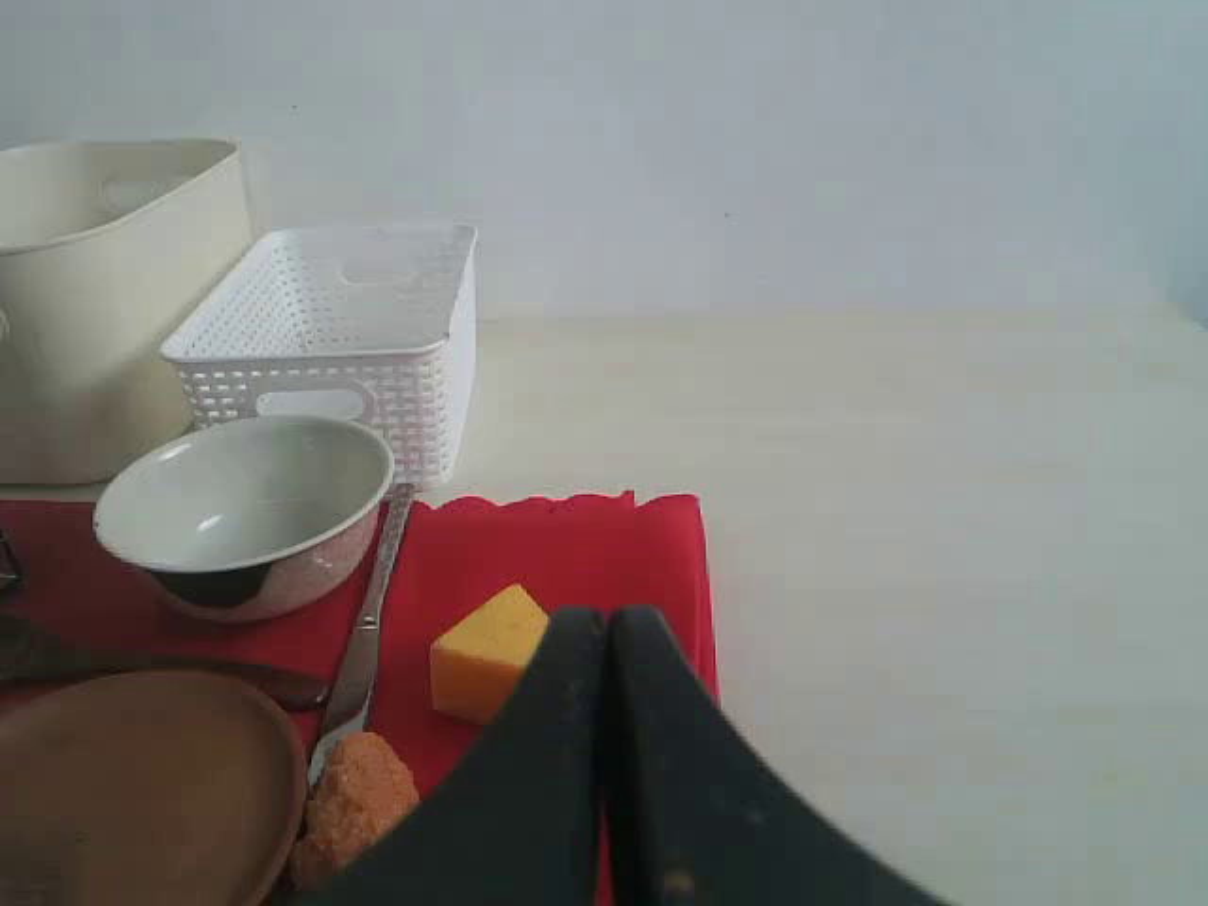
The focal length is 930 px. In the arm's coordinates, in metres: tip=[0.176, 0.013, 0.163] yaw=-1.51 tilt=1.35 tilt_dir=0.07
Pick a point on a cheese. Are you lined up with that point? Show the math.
Cheese: at (487, 652)
Where the gripper would land if lowered vertically: below the picture
Offset right in the picture: about -0.049 m
Offset up in the picture: about 0.157 m
Picture right, in the arm's axes = (cos(yaw), sin(yaw)) = (cos(-1.51), sin(-1.51)) = (0.061, -0.998)
Picture up, in the arm's axes = (-sin(yaw), cos(yaw)) = (0.998, 0.061)
Move = offset right * picture right + offset up * picture up = -0.049 * (0.061, -0.998) + 0.157 * (0.998, 0.061) = (0.154, 0.058) m
New position = tip + move = (0.176, 0.013) + (0.154, 0.058) = (0.330, 0.071) m
Distance to move = sqrt(0.154^2 + 0.058^2) = 0.165 m
Lined up (within 0.02 m)? 0.165 >= 0.02, so no
